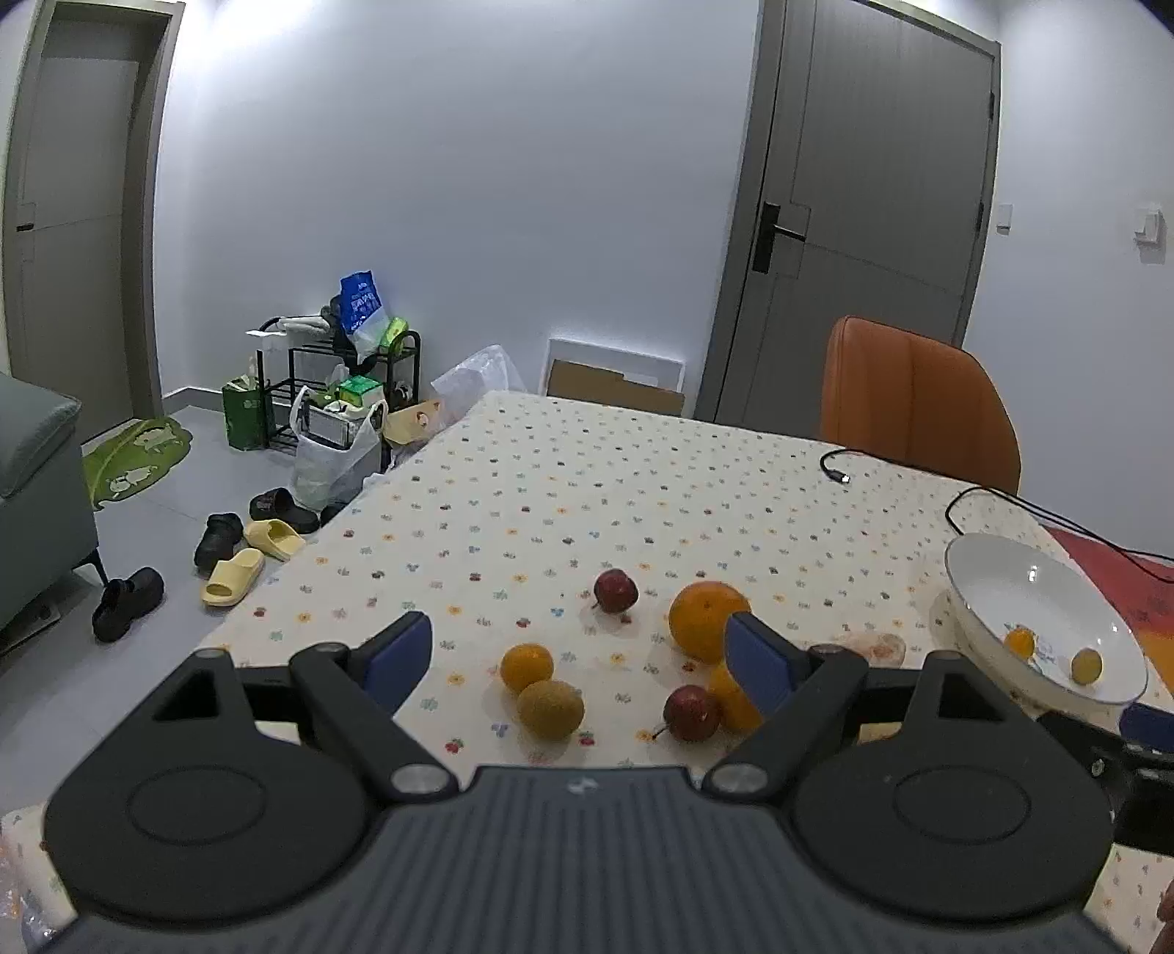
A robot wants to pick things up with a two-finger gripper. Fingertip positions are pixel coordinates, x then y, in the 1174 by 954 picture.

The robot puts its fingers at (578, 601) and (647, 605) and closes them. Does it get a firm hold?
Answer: Yes

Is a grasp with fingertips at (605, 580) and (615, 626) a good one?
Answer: Yes

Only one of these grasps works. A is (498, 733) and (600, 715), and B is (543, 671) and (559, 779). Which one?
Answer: A

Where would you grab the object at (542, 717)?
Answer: [[486, 706], [611, 728]]

